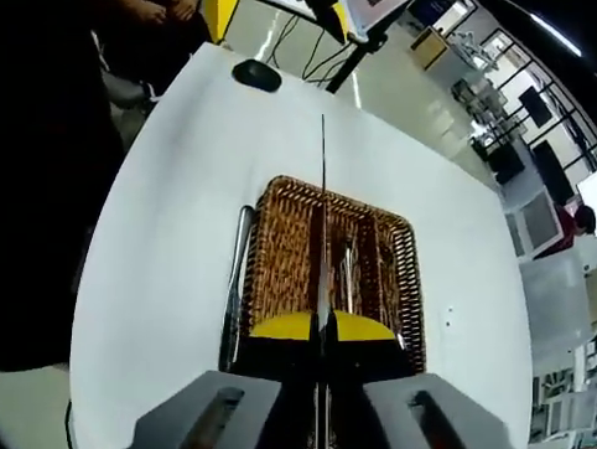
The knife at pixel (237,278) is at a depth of 30.4 cm.
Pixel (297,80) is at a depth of 52.3 cm.
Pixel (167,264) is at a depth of 27.3 cm.
